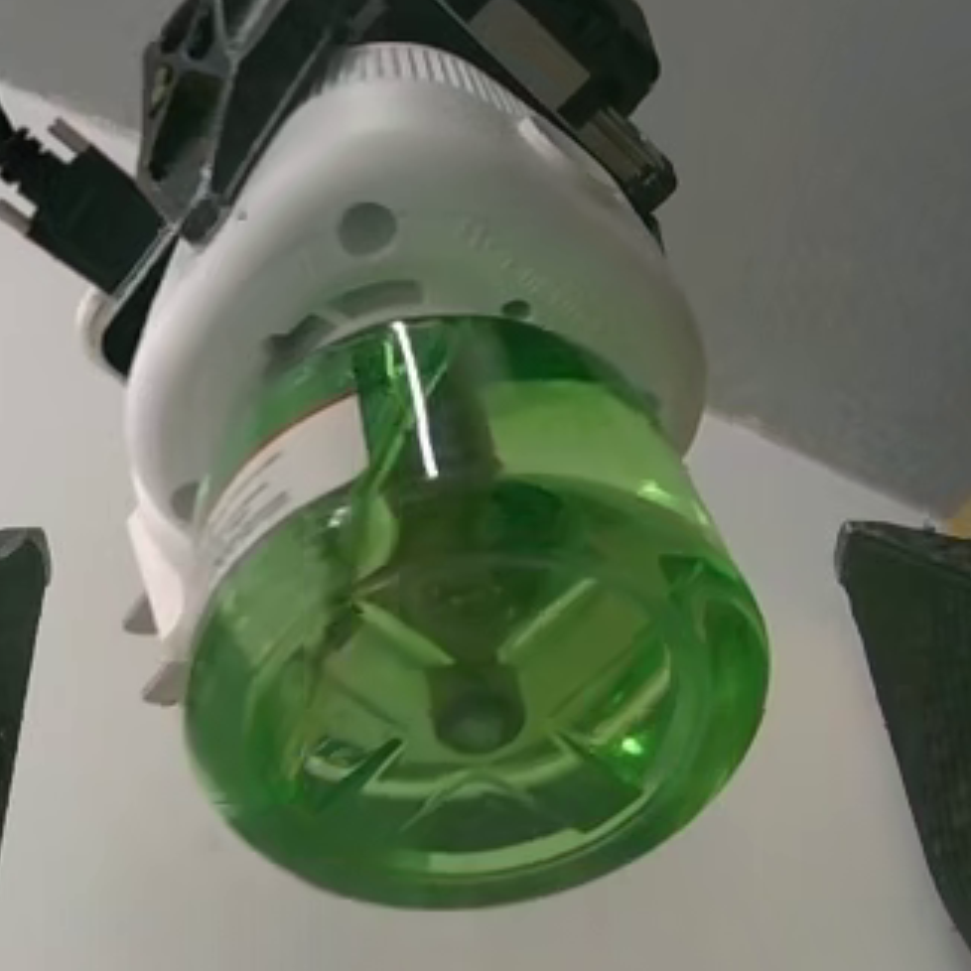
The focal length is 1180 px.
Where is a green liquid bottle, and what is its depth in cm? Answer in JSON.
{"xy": [481, 650], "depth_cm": 9.7}
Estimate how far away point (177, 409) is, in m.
0.126
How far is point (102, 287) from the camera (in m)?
0.203
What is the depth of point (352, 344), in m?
0.115
